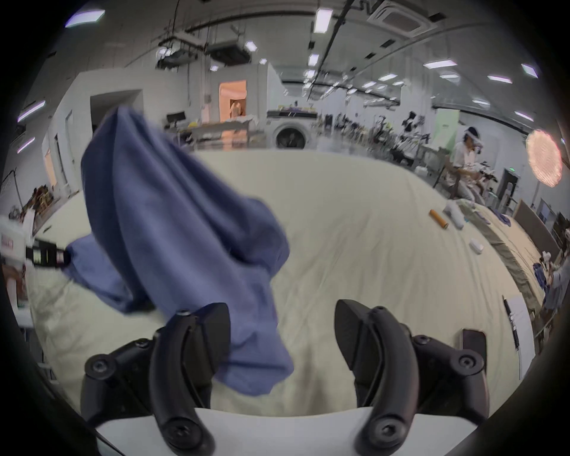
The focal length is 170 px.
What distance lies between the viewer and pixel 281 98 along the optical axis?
229.99 inches

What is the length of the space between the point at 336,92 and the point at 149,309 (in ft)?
27.248

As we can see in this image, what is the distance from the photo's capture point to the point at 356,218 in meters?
0.328

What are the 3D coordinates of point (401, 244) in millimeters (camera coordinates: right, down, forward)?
(220, 31, 269)

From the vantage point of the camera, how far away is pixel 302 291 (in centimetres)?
19.8

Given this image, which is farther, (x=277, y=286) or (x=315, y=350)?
(x=277, y=286)

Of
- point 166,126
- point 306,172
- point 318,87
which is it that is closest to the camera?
point 306,172

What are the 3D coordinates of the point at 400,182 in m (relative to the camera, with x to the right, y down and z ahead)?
(0.476, -0.191, 0.576)

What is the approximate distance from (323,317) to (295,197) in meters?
0.279

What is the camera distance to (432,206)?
1.395ft

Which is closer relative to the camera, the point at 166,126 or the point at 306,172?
the point at 306,172

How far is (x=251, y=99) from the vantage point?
202.01 inches

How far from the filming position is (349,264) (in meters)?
0.232

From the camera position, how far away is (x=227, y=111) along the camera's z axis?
5.568 metres

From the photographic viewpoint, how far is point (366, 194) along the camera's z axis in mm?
433

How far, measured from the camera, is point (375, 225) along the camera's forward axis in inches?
12.31

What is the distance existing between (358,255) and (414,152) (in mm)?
5442

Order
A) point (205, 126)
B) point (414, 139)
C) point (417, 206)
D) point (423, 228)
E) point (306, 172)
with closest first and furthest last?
point (423, 228) → point (417, 206) → point (306, 172) → point (205, 126) → point (414, 139)

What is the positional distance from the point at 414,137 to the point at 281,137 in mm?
3935

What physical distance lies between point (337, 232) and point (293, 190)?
0.183m

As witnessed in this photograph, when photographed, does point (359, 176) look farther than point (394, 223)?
Yes

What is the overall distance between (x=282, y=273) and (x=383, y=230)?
221 millimetres

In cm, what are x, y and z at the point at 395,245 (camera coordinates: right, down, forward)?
(20.1, 3.2, 26.5)
